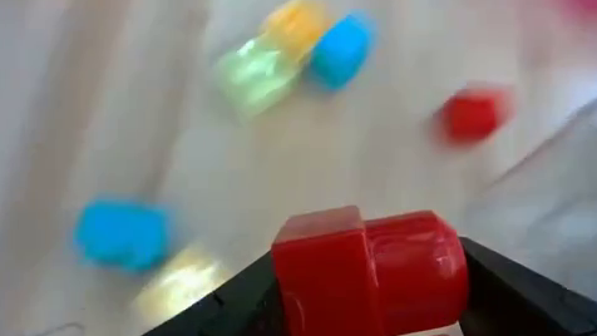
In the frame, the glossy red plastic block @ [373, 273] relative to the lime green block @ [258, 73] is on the right.
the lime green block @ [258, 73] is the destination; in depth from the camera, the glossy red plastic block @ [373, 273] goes farther
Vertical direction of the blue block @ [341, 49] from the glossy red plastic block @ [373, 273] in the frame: up
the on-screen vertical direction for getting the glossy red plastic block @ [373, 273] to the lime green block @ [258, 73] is up
